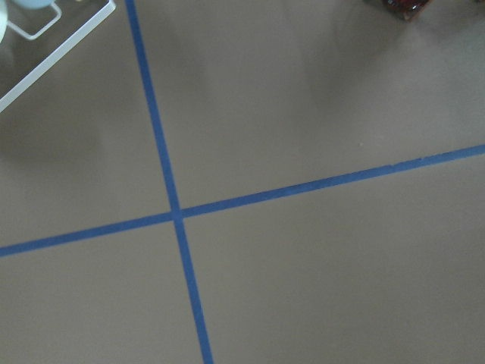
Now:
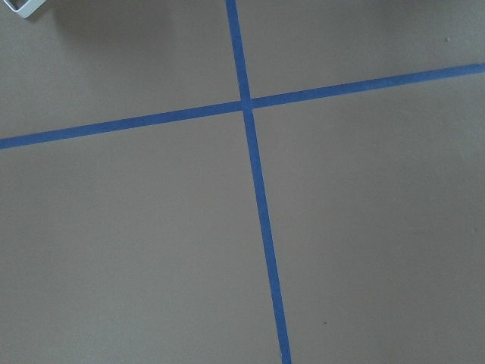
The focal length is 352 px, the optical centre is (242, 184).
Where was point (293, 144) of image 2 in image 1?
[223, 250]
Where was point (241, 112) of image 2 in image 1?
[172, 222]
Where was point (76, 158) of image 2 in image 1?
[10, 276]
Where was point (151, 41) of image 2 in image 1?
[84, 159]
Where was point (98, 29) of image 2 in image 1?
[32, 151]
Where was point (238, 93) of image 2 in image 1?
[168, 205]
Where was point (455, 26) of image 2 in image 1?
[367, 132]
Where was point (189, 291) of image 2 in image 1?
out of view
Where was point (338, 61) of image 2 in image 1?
[261, 170]
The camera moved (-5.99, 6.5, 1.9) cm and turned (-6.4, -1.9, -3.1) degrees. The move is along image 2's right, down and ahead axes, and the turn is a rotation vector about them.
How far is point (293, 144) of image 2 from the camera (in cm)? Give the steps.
Match in image 1: (223, 250)
Lens distortion: small
Without the rotation = (223, 250) rotated by (6.4, 1.9, 3.1) degrees = (232, 209)
Shift in y = 209 - 144 = 65 px
Pixels from centre = 209 - 184 = 25 px
Depth = (focal length · move down - pixels from centre · move ahead) / shift = (352 · 6.5 - 25 · 1.9) / 65 = (2288 - 47.5) / 65 = 2240.5 / 65 = 34.5 cm
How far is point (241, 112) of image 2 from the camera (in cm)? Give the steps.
Match in image 1: (172, 222)
Lens distortion: small
Without the rotation = (172, 222) rotated by (6.4, 1.9, 3.1) degrees = (184, 179)
Shift in y = 179 - 112 = 67 px
Pixels from centre = 179 - 184 = -5 px
Depth = (focal length · move down - pixels from centre · move ahead) / shift = (352 · 6.5 - (-5) · 1.9) / 67 = (2288 - (-9.5)) / 67 = 2297.5 / 67 = 34.3 cm
